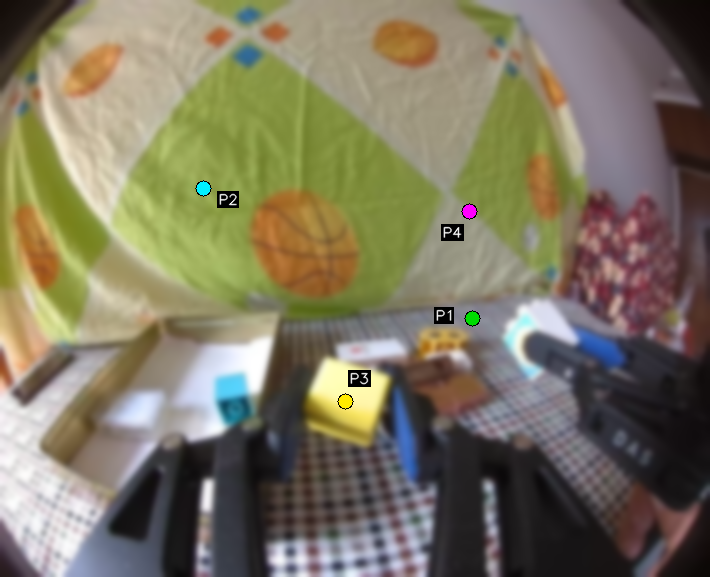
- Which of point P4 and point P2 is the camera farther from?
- point P4
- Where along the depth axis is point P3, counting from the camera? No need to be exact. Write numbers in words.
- ninety-seven millimetres
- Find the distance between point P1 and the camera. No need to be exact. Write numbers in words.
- four hundred thirty-eight millimetres
